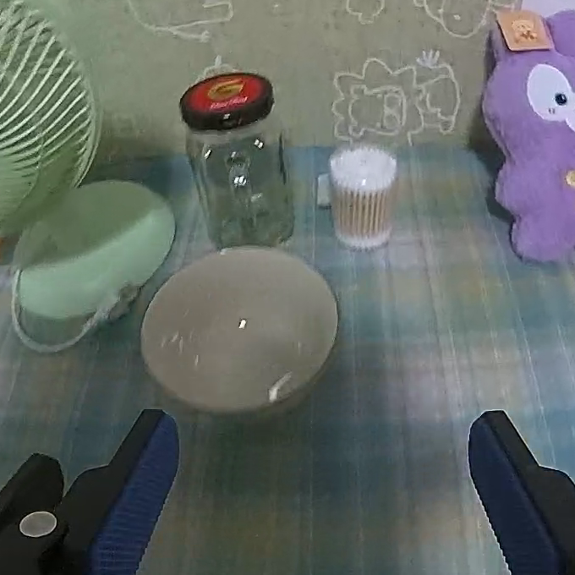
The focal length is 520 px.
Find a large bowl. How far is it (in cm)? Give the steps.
Pixel: (238, 333)
Edge pixels: (141, 331), (336, 331)
Span in pixels = 336 − 141 = 195 px
Actual span ≈ 12.4 cm
Distance from the camera = focal length × actual span / span in pixels = 520 × 12.4 / 195 = 33.1 cm
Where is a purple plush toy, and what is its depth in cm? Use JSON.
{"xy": [558, 116], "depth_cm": 37.6}
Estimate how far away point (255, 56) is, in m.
0.45
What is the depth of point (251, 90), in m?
0.37
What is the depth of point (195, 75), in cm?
46.4
